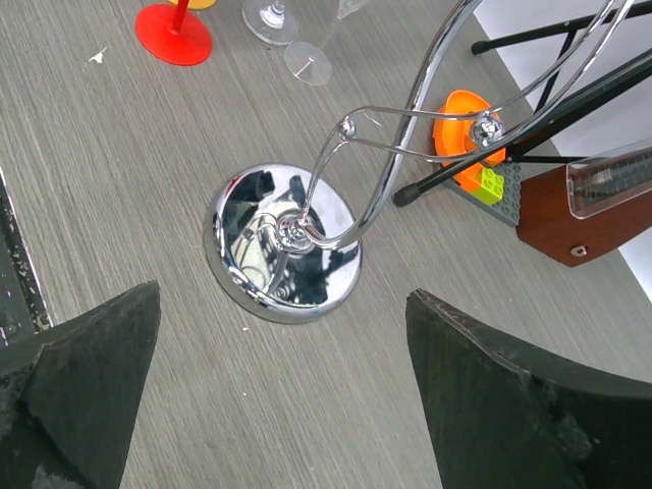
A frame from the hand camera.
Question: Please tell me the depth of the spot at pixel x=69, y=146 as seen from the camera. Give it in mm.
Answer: 331 mm

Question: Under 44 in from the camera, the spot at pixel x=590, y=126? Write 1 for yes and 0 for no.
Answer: 1

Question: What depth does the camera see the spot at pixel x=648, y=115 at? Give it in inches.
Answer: 24.7 in

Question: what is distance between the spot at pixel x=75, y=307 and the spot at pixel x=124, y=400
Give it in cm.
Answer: 21.4 cm

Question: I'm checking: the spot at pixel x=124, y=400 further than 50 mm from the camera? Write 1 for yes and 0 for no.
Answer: 1

